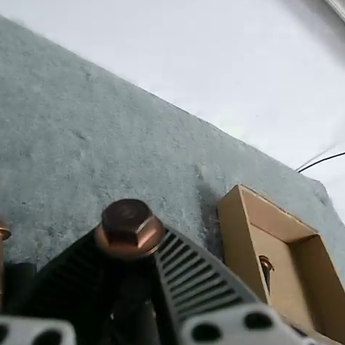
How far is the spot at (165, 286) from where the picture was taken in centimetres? 9.3 centimeters.
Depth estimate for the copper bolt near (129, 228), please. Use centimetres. 10.6 centimeters.
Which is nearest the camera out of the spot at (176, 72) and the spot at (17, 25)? The spot at (17, 25).
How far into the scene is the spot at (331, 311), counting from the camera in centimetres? 38.8 centimeters.
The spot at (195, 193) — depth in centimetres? 37.3 centimeters.
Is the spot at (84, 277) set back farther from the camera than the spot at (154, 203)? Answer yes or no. No.
